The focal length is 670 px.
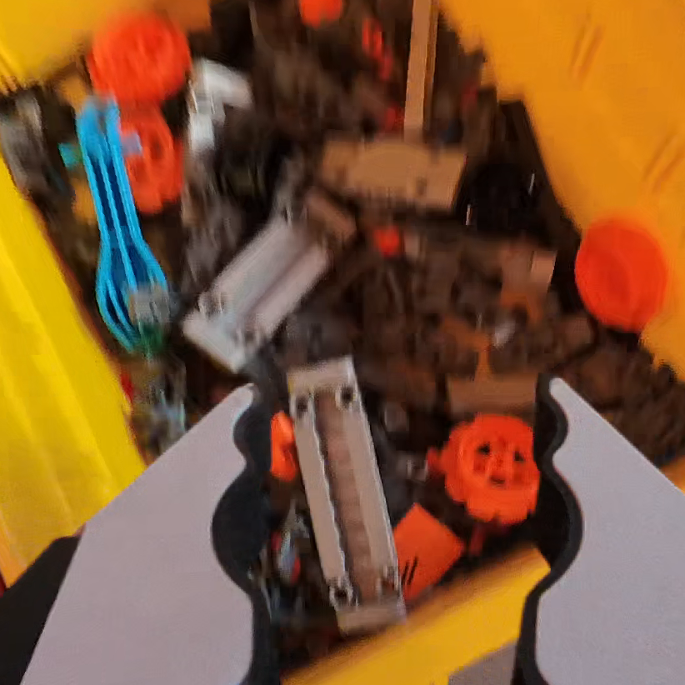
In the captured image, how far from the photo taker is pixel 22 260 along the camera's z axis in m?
0.244

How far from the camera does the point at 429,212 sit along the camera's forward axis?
26.1cm

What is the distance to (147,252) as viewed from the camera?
0.258 m

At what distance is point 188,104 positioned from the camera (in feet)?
0.921
